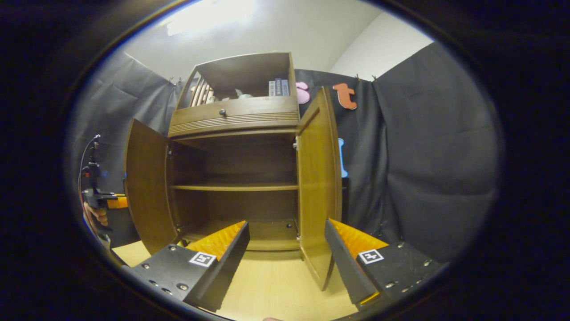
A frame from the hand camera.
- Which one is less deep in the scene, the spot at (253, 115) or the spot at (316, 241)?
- The spot at (316, 241).
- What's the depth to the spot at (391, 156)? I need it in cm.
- Approx. 78.8 centimeters.
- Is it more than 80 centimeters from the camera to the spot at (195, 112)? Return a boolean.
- False
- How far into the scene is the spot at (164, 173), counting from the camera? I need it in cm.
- Approx. 39.3 centimeters.
